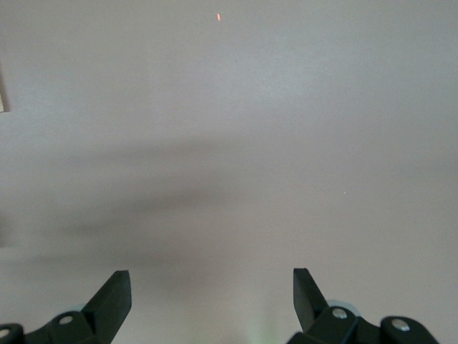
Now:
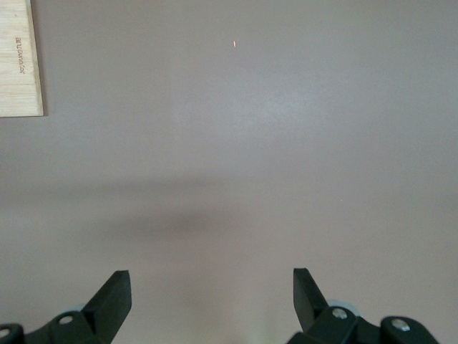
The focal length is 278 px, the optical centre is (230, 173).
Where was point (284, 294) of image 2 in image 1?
[284, 292]
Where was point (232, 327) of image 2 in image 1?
[231, 327]
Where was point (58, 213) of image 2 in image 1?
[34, 218]
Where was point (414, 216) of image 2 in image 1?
[425, 206]
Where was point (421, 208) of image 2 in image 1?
[433, 197]
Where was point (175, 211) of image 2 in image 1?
[162, 211]
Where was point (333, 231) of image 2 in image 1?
[335, 226]
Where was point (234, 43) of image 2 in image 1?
[218, 16]
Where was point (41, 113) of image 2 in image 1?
[1, 109]
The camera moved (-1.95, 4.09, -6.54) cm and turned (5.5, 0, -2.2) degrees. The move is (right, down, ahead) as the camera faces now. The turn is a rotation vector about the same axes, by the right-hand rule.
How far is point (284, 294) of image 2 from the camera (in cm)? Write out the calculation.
Match in image 1: (284, 292)
Lens distortion: small
Without the rotation = (284, 292) rotated by (-5.5, 0, 2.2) degrees = (281, 327)
Disparity in y = 327 - 294 = 33 px
Pixels from centre = 327 - 173 = 154 px
Depth = (focal length * move down - pixels from centre * move ahead) / disparity = (278 * 4.09 - 154 * (-6.54)) / 33 = (1137.02 - (-1007.16)) / 33 = 2144.18 / 33 = 65.0 cm
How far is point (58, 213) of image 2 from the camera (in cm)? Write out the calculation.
Match in image 1: (34, 218)
Lens distortion: small
Without the rotation = (34, 218) rotated by (-5.5, 0, 2.2) degrees = (28, 238)
Disparity in x = 28 - 58 = -30 px
Pixels from centre = 28 - 230 = -202 px
Depth = (focal length * move right - pixels from centre * move ahead) / disparity = (278 * (-1.95) - (-202) * (-6.54)) / (-30) = (-542.1 - 1321.08) / (-30) = -1863.18 / (-30) = 62.1 cm
